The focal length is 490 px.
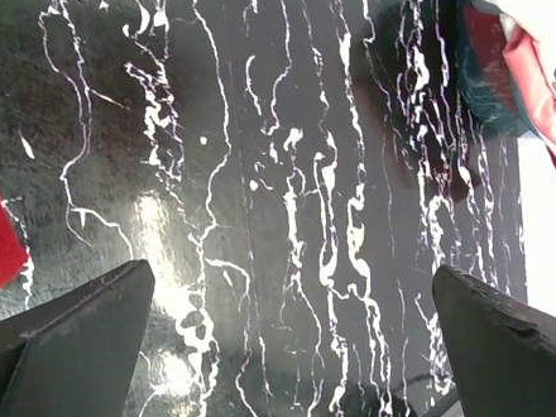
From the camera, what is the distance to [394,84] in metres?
0.46

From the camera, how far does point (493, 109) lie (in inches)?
21.42

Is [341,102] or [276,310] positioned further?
[341,102]

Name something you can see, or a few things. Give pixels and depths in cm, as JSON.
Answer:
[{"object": "white shirt", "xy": [522, 0], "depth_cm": 42.8}]

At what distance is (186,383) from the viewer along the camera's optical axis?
29.8 centimetres

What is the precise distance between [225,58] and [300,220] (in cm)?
12.6

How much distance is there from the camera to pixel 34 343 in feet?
0.28

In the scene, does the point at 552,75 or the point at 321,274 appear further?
the point at 552,75

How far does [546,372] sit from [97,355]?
0.09 metres

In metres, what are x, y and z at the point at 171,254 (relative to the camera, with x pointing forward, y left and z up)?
(0.291, 0.062, -0.027)

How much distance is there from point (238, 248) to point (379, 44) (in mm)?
242

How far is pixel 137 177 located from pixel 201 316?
0.09 metres

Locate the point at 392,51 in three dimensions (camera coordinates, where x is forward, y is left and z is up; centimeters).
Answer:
(45.8, -10.7, 14.8)

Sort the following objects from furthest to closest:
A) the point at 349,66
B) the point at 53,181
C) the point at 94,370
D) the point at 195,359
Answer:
the point at 349,66
the point at 195,359
the point at 53,181
the point at 94,370

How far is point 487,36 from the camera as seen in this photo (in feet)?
1.67

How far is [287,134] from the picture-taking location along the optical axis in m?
0.36

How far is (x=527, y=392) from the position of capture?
0.09 meters

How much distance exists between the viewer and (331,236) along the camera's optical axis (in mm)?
394
